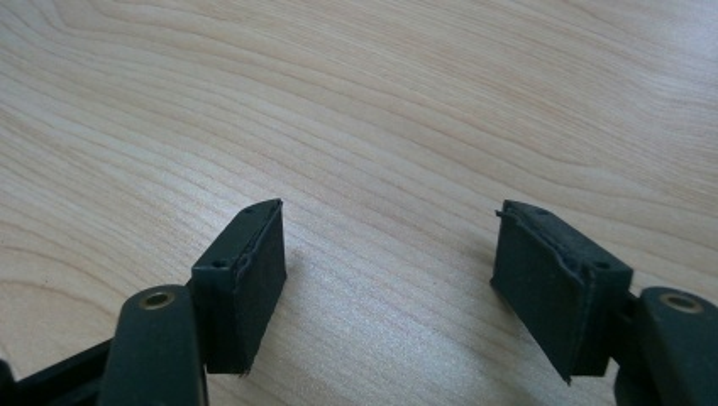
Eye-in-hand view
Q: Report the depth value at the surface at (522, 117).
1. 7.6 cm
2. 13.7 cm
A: 2.
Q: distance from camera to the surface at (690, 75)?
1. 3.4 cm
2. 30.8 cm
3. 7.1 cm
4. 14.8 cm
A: 4.
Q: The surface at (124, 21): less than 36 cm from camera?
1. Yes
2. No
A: 1.
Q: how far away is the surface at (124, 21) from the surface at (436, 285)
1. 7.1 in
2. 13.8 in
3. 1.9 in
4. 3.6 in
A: 1.
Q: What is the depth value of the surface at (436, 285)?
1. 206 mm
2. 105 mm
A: 2.
